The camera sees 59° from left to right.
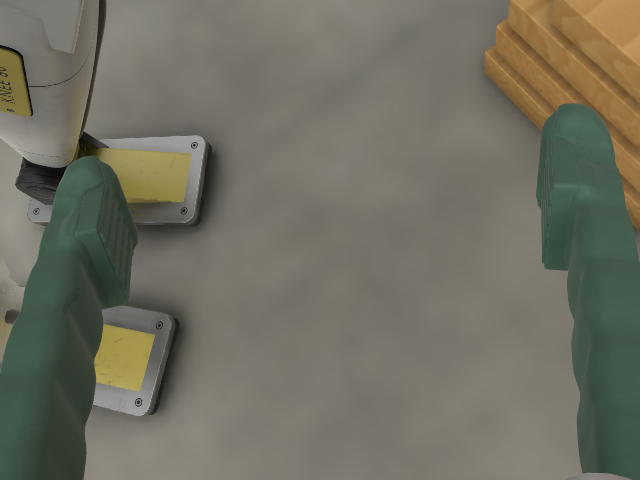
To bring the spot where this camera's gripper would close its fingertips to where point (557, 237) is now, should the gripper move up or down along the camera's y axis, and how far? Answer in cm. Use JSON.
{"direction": "down", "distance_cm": 1.9}

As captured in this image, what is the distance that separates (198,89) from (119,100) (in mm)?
111

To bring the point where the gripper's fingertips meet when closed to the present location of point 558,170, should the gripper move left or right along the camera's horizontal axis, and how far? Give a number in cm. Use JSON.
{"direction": "right", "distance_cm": 5.5}

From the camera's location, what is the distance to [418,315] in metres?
0.556

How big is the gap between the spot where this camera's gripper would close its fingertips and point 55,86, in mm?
281

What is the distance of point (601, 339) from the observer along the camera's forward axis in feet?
0.309

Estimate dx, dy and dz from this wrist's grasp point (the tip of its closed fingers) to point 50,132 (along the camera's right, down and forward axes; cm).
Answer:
(-21.3, -6.5, 26.9)

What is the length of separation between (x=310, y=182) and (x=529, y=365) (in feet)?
0.950

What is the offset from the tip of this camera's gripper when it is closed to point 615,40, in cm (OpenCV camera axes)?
(21.9, -13.0, 24.9)

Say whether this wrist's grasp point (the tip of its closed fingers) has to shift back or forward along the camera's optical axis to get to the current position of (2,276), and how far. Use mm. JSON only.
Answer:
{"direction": "forward", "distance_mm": 79}

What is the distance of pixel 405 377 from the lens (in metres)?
0.542

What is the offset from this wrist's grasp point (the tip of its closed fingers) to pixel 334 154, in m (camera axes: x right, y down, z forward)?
(0.014, -0.075, 0.453)

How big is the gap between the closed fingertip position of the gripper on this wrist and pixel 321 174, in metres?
0.453

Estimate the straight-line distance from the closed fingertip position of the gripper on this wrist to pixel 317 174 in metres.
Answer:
0.455

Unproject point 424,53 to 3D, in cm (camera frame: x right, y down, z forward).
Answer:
(11.7, -20.8, 63.6)

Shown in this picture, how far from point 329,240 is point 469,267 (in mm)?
146

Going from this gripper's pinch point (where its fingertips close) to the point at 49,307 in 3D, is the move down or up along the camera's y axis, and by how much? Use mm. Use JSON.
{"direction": "down", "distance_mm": 34}

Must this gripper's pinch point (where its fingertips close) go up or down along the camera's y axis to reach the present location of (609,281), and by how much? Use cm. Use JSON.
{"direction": "down", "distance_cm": 2.7}

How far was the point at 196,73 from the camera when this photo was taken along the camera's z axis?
2.330 ft

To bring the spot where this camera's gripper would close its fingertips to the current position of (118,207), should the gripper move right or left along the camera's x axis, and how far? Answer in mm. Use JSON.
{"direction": "left", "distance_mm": 63}
